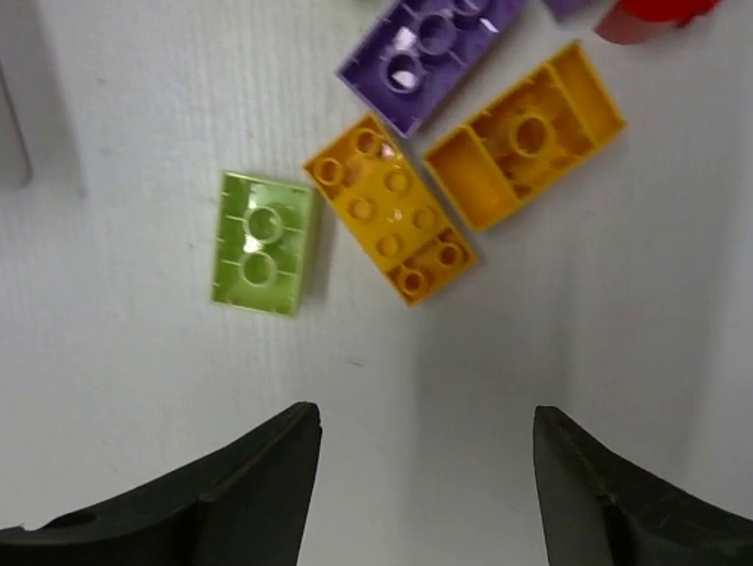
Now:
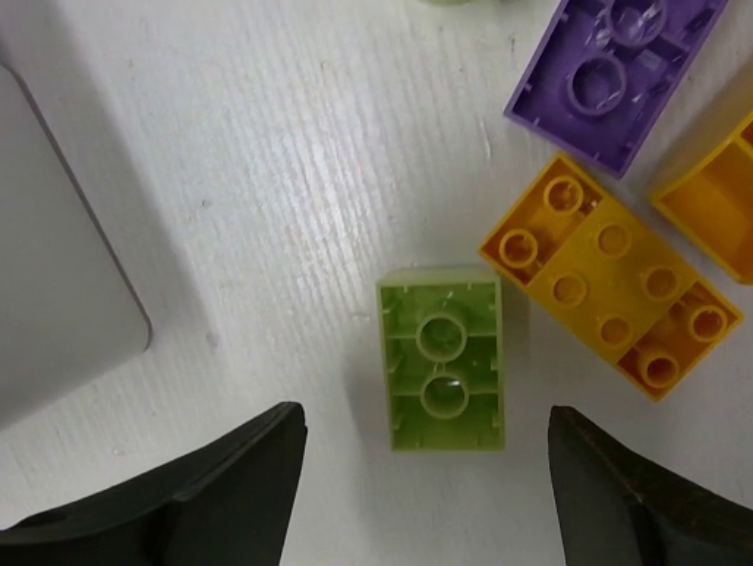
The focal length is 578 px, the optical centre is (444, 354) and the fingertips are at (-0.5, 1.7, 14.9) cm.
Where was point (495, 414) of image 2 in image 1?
[292, 290]
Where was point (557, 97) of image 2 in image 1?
[375, 74]
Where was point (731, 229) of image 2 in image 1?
[470, 191]
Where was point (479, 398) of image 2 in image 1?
[283, 276]
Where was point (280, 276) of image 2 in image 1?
[151, 156]
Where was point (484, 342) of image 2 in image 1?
[294, 235]
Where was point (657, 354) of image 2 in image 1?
[413, 270]
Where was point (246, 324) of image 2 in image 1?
[115, 187]
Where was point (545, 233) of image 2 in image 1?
[350, 166]
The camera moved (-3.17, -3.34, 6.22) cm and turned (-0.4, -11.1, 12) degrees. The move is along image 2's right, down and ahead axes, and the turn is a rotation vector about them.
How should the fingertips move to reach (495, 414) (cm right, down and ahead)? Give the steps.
Same point in image 1: (292, 290)
Lens distortion: small
With the camera's turn undone = (292, 290) rotated by (0.4, 11.1, -12) degrees = (397, 309)
Shift in y = 309 - 414 = -105 px
Pixels from centre = 309 - 354 = -45 px
Depth = (focal length · move down - pixels from centre · move ahead) / shift = (578 · (-3.34) - (-45) · 6.22) / (-105) = (-1930.52 - (-279.9)) / (-105) = -1650.62 / (-105) = 15.7 cm
Right of the camera = (x - centre x) · depth / focal length = (495 - 444) · 15.7 / 578 = 1.4 cm
Down from the camera = (y - centre y) · depth / focal length = (414 - 354) · 15.7 / 578 = 1.6 cm
Offset = (right, down, depth) - fingertips = (1.4, 1.6, 15.7) - (-0.5, 1.7, 14.9) = (1.9, -0.1, 0.8) cm
Between the fingers? maybe
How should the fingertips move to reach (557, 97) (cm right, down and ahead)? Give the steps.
Same point in image 1: (375, 74)
Lens distortion: small
With the camera's turn undone = (375, 74) rotated by (0.4, 11.1, -12) degrees = (430, 82)
Shift in x = 430 - 557 = -127 px
Pixels from centre = 430 - 444 = -14 px
Depth = (focal length · move right - pixels from centre · move ahead) / shift = (578 · (-3.17) - (-14) · 6.22) / (-127) = (-1832.26 - (-87.08)) / (-127) = -1745.18 / (-127) = 13.7 cm
Right of the camera = (x - centre x) · depth / focal length = (557 - 444) · 13.7 / 578 = 2.7 cm
Down from the camera = (y - centre y) · depth / focal length = (97 - 354) · 13.7 / 578 = -6.1 cm
Offset = (right, down, depth) - fingertips = (2.7, -6.1, 13.7) - (-0.5, 1.7, 14.9) = (3.2, -7.8, -1.2) cm
Between the fingers? no
